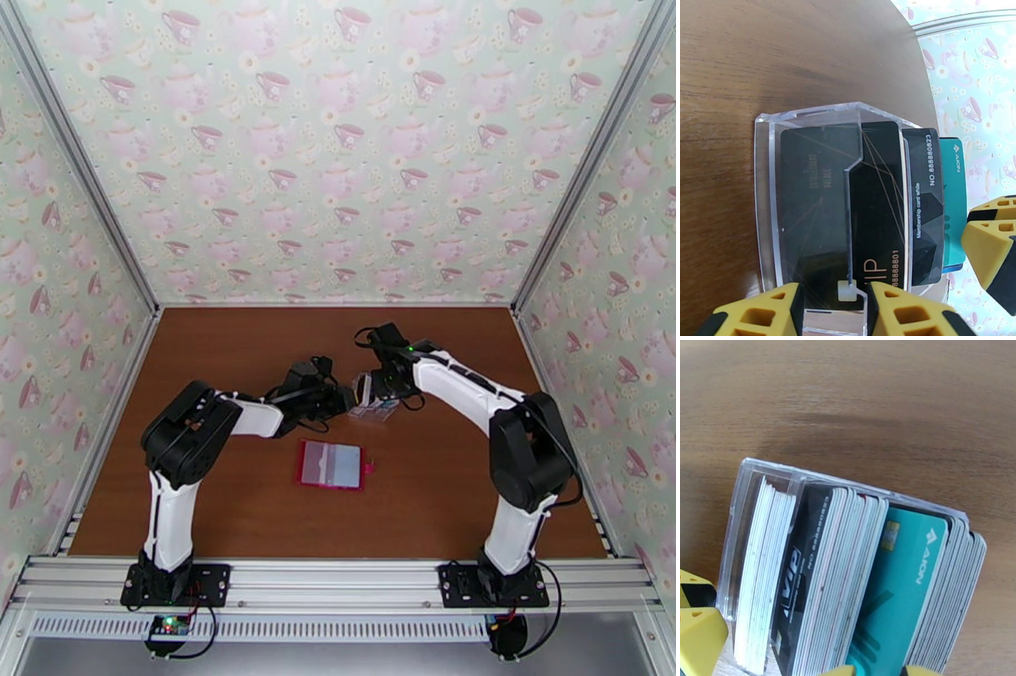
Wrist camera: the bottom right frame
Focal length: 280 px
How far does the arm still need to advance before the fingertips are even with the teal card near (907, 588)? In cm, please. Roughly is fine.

Estimated 2 centimetres.

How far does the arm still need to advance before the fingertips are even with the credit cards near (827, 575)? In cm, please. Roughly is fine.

Estimated 2 centimetres.

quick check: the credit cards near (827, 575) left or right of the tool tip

Hmm, left.

